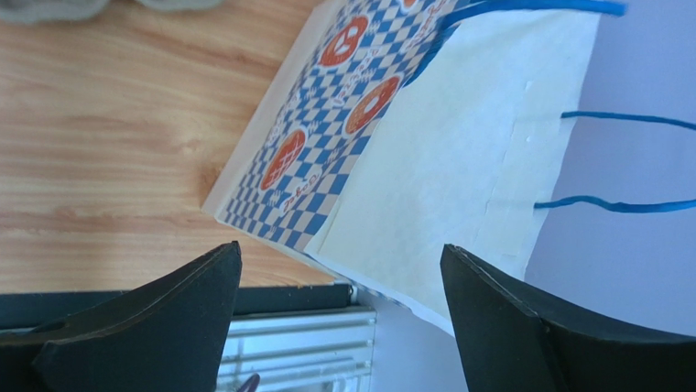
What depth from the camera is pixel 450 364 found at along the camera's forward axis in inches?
18.26

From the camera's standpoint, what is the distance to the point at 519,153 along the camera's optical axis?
313 millimetres

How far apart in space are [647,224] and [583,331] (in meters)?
0.28

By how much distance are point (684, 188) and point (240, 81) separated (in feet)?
1.34

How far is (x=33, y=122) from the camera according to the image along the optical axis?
34.8 centimetres

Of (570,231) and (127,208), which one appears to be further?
(127,208)

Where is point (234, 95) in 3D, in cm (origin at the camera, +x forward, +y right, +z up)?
(43.8, -12.6, 11.2)

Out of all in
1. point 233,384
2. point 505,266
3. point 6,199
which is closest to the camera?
point 505,266

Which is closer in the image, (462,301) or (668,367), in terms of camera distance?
(668,367)

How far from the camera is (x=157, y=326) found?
8.2cm

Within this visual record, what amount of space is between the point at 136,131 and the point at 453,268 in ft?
1.21

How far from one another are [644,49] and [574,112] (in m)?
0.08

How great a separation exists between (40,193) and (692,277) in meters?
0.52

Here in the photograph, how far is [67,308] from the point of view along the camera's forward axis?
0.37m

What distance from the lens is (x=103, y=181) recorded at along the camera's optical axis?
378 millimetres

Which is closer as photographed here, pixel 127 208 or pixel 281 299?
pixel 127 208

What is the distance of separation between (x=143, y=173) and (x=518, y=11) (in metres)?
0.39

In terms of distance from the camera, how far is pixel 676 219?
271 mm

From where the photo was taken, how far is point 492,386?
99 mm

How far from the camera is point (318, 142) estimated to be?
262 millimetres

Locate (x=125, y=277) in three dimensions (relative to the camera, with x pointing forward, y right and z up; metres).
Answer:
(0.393, -0.225, -0.083)

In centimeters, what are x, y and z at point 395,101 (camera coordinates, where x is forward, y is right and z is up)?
(21.6, 2.6, 5.2)

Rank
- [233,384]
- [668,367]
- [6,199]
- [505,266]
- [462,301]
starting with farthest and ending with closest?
[233,384]
[6,199]
[505,266]
[462,301]
[668,367]
